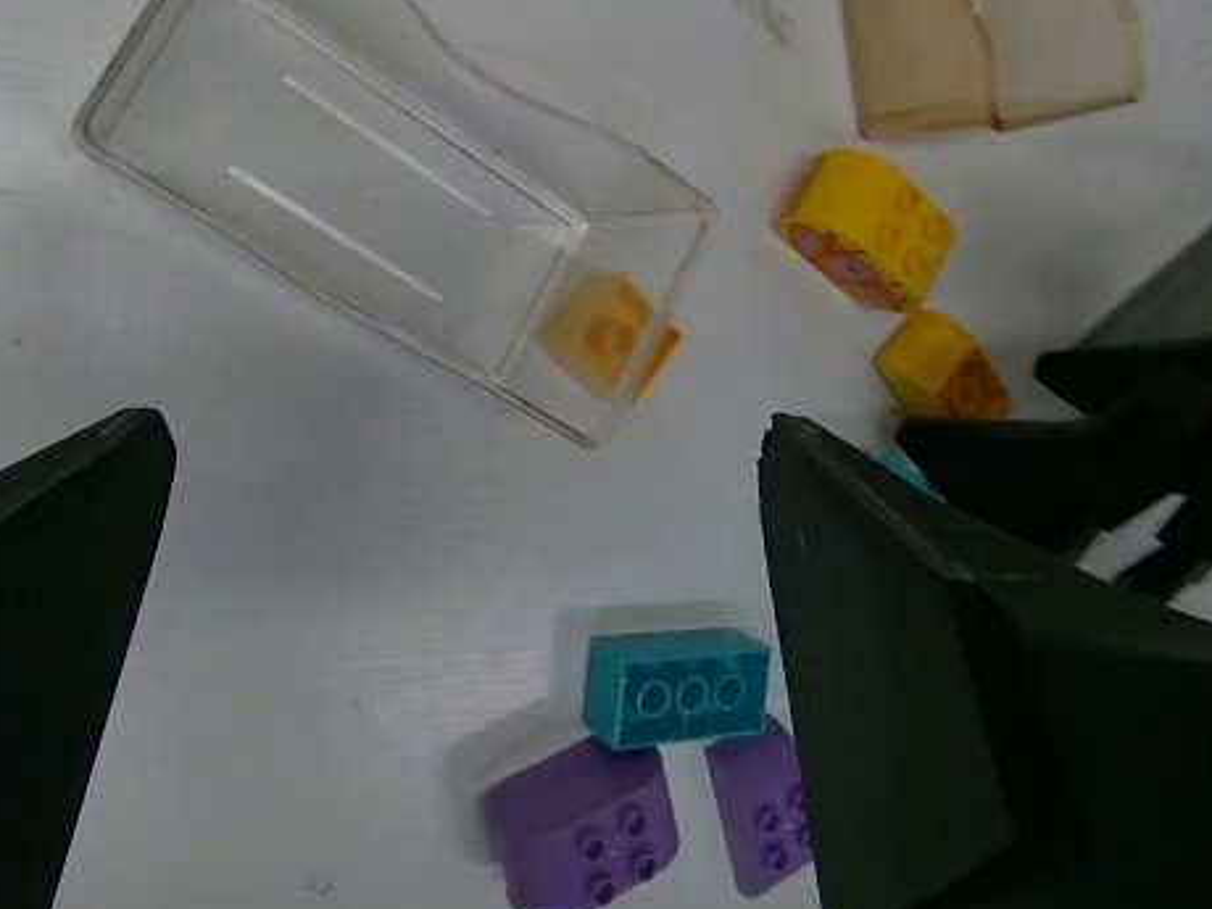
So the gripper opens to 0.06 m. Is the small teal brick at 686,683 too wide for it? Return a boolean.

False

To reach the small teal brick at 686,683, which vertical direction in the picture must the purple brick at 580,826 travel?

Up.

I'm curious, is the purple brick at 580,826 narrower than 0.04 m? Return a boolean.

False

